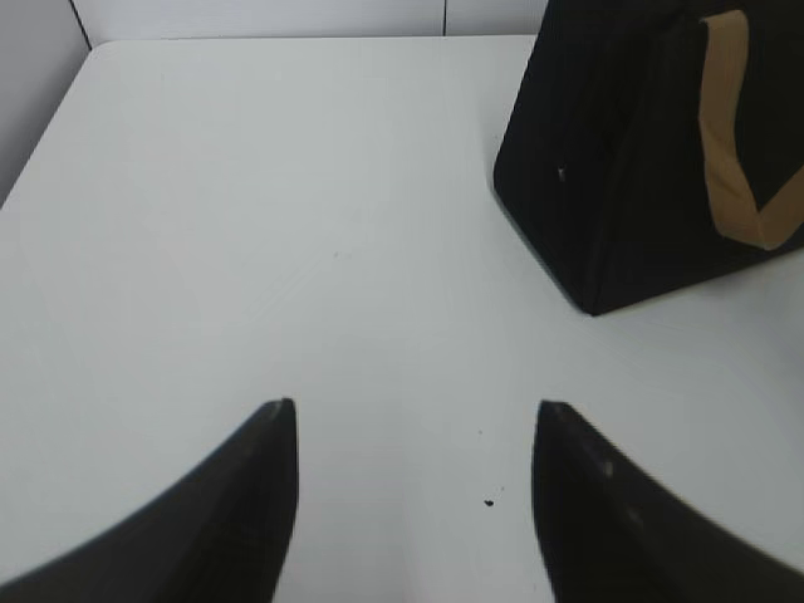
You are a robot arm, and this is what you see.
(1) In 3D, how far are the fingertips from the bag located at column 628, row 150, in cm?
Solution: Close to 23.1 centimetres.
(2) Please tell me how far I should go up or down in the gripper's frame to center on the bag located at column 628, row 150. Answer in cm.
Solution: The gripper should go 2.8 centimetres up.
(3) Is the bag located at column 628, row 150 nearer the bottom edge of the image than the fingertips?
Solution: No.
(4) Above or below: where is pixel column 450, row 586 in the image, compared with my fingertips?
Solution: In the image, pixel column 450, row 586 is below the fingertips.
